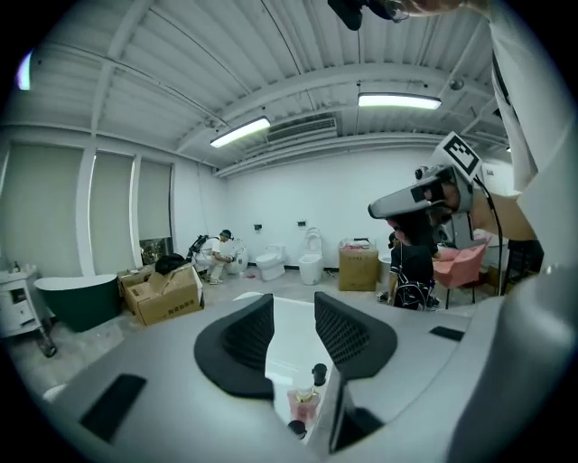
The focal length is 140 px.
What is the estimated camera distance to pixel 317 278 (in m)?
2.31

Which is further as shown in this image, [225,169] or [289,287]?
[225,169]

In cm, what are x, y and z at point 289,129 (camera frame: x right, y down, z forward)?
(-3.4, -170.1, 199.8)

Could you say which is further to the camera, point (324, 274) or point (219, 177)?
point (219, 177)

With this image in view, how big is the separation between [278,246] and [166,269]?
1.99 m

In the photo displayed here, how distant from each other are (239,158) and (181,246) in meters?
2.41

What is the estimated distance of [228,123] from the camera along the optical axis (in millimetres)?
1842

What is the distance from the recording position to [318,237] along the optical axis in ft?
8.42

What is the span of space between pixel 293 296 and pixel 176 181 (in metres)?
3.21

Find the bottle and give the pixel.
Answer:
(305,403)

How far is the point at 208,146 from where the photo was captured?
2.39 m

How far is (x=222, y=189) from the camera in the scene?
350.4 cm

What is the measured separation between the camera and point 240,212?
3446 millimetres

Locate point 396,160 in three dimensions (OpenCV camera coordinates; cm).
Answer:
(209.3, -139.7, 215.3)

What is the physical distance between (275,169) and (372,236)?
2.58 metres

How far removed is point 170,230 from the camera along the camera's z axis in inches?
90.34

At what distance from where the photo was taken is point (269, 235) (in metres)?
3.20

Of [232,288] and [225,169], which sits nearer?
[232,288]
